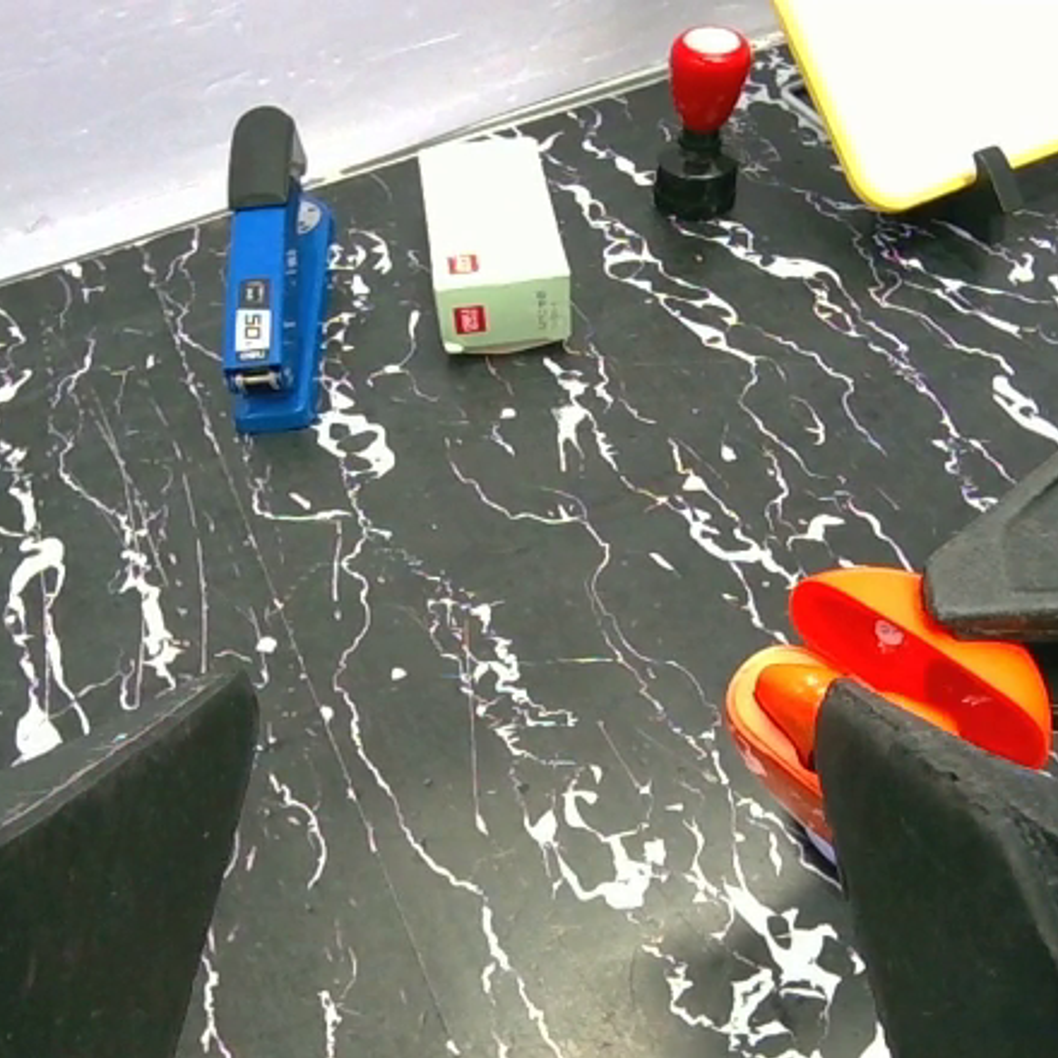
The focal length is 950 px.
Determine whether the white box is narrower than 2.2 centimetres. no
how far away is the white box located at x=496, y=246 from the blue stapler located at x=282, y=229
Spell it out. nine centimetres
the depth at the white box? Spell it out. thirty-nine centimetres
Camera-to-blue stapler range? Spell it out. thirty-nine centimetres
